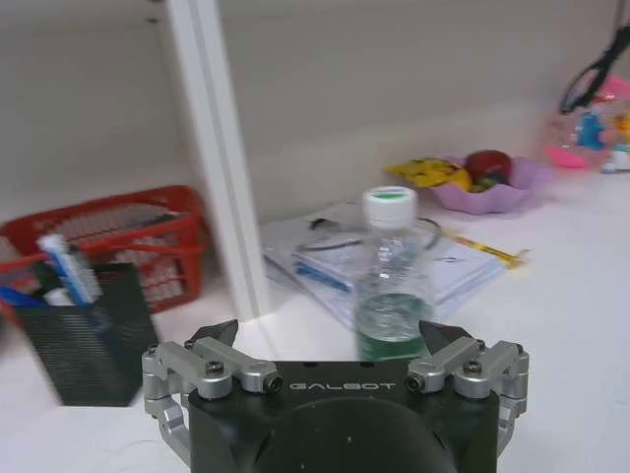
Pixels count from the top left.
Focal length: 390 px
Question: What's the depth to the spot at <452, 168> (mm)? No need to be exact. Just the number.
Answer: 642

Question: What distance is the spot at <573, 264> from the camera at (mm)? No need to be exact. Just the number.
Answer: 467

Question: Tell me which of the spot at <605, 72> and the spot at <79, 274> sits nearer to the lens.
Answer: spot at <79, 274>

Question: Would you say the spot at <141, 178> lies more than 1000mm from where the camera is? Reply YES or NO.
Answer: NO

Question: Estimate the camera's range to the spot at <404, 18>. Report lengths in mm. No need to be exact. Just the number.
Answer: 624

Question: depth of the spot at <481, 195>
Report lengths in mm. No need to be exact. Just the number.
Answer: 585

